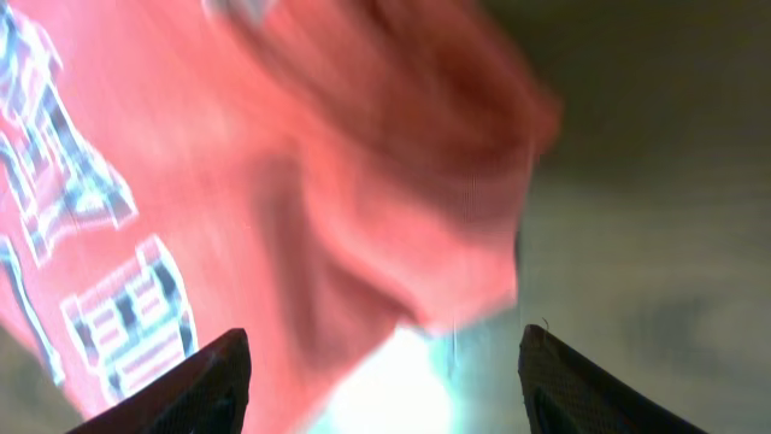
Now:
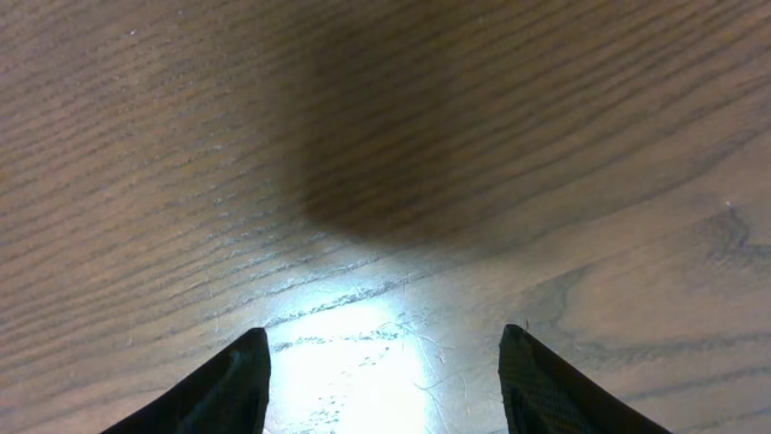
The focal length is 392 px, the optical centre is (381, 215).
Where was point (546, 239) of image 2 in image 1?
[707, 239]
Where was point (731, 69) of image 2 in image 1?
out of view
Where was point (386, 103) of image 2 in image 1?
[610, 77]
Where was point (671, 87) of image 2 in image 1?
out of view
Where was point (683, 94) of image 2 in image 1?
out of view
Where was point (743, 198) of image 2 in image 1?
out of view
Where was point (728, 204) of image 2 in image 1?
out of view
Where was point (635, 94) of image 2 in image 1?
out of view
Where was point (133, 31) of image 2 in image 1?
out of view
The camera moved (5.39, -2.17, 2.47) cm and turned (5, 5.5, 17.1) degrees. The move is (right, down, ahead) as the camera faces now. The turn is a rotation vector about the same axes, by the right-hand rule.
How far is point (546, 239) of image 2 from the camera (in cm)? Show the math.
Match in image 1: (707, 239)
Lens distortion: small
Corrected for the turn = (707, 239) rotated by (-5, -5.5, -17.1) degrees = (646, 185)
Disparity in x = 646 - 546 = 100 px
Pixels from centre = 646 - 381 = 265 px
Depth = (focal length * move right - pixels from centre * move ahead) / disparity = (392 * 5.39 - 265 * 2.47) / 100 = (2112.88 - 654.55) / 100 = 1458.33 / 100 = 14.6 cm
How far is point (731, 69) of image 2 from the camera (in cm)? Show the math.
Match in image 1: out of view, so can't triangulate
Depth by eye ~ 13.3 cm
